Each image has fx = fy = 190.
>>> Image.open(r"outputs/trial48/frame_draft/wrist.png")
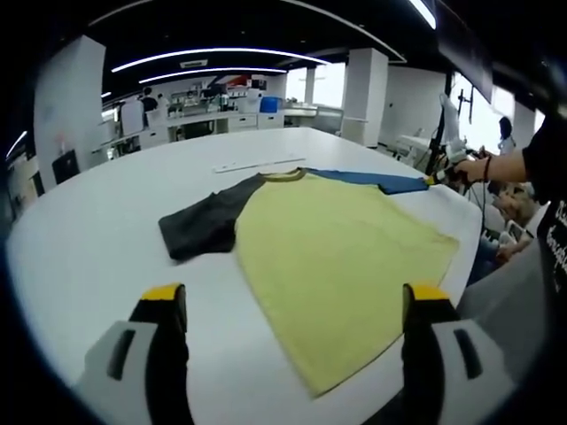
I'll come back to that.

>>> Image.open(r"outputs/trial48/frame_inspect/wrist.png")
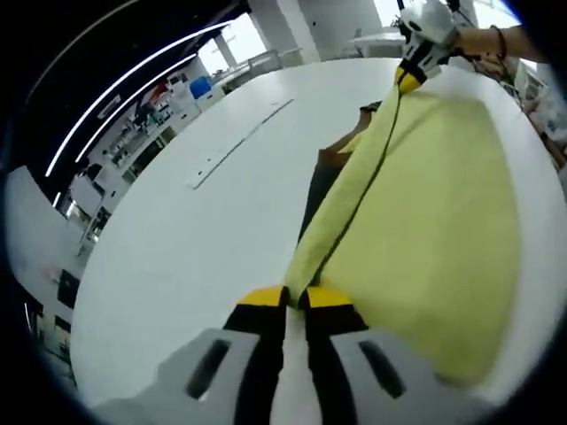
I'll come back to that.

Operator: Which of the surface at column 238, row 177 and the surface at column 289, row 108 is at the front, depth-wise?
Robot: the surface at column 238, row 177
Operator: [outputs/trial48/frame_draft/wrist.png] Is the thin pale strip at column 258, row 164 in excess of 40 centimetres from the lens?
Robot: yes
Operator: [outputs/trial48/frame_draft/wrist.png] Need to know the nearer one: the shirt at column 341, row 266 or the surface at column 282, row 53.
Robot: the shirt at column 341, row 266
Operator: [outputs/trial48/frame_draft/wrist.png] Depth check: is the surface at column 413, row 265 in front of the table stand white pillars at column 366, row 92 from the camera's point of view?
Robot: yes
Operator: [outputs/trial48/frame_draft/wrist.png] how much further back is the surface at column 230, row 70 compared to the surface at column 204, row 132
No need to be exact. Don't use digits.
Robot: two hundred forty centimetres
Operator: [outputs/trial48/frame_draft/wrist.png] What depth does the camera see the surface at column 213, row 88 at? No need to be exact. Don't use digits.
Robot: four hundred sixty-six centimetres
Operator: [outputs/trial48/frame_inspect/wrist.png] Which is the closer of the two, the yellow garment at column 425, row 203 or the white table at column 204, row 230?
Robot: the yellow garment
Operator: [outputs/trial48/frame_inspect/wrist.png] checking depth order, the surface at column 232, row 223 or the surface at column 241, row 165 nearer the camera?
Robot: the surface at column 232, row 223
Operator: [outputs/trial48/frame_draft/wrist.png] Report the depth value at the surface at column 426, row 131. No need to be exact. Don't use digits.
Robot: three hundred fifty-one centimetres
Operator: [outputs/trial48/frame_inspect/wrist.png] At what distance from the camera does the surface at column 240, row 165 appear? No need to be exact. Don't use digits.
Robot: twenty-seven centimetres
